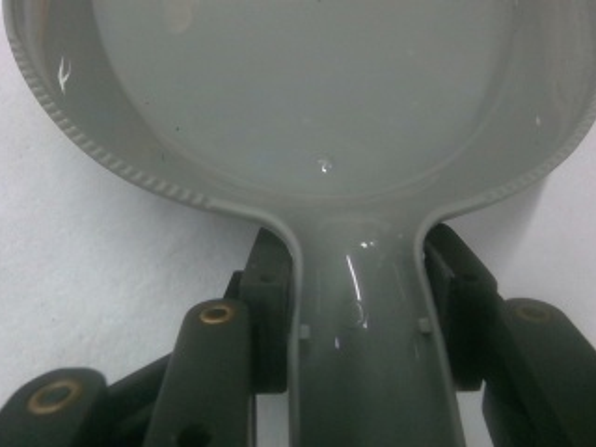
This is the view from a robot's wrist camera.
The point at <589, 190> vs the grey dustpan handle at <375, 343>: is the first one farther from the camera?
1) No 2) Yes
2)
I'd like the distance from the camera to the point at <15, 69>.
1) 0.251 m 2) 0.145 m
2)
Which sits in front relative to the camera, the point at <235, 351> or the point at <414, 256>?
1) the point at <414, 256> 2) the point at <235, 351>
2)
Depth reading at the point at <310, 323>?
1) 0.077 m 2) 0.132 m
1)
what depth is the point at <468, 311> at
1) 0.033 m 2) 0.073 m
2)
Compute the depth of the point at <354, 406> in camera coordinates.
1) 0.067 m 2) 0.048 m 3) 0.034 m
1)
